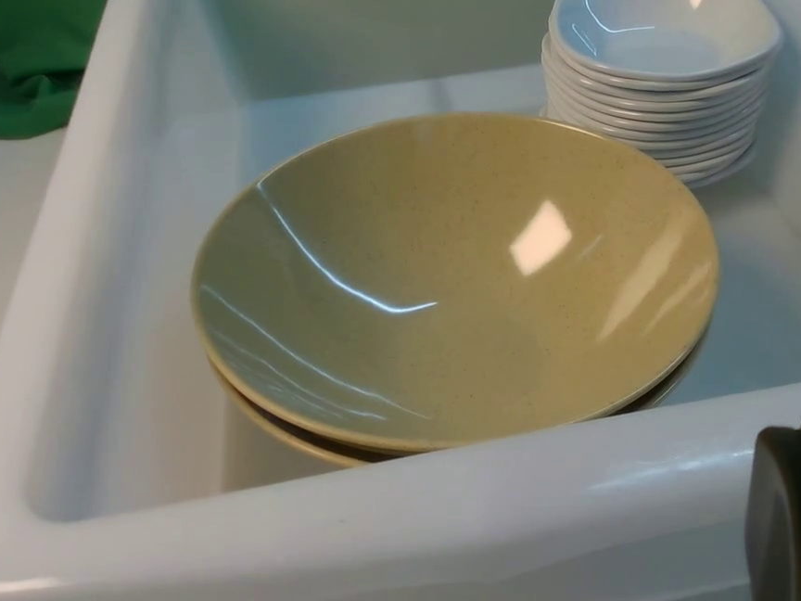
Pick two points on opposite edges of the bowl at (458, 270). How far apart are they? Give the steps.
Real span ≈ 21.6 cm
Edge pixels: (198, 329), (710, 225)
Span in pixels = √((710 - 198)² + (329 - 225)²) = 522 px
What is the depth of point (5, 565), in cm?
20.9
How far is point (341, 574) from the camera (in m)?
0.212
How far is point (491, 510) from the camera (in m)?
0.216
